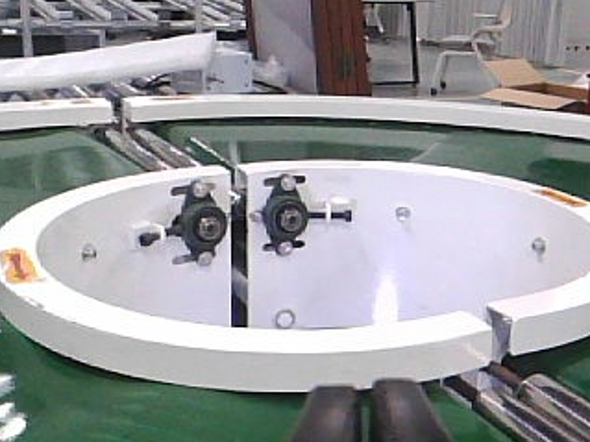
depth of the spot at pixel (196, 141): 150.2 cm
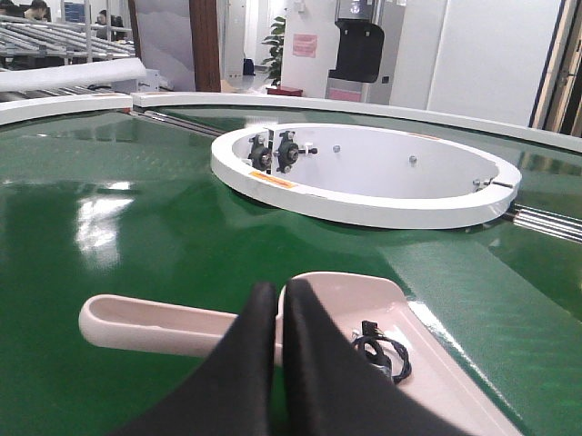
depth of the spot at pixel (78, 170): 75.7 cm
